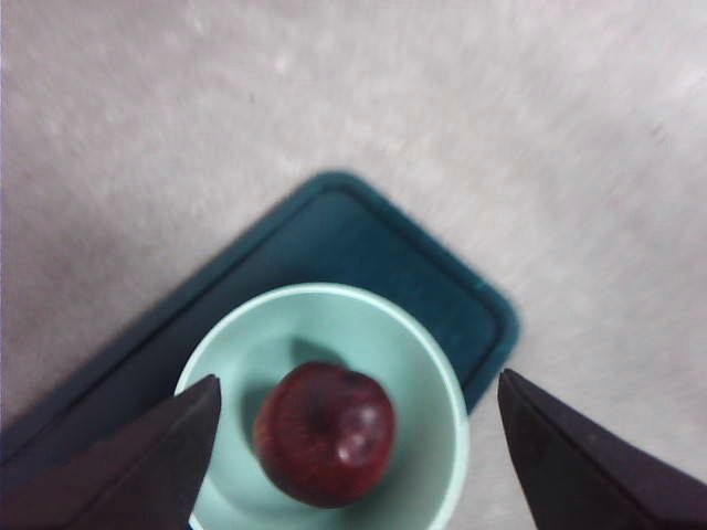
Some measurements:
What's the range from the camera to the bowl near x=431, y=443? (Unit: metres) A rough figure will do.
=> about 0.23 metres
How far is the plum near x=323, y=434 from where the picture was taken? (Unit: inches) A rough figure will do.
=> about 8 inches
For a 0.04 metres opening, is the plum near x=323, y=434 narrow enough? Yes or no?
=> no
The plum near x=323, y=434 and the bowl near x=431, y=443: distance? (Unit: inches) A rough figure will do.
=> about 2 inches
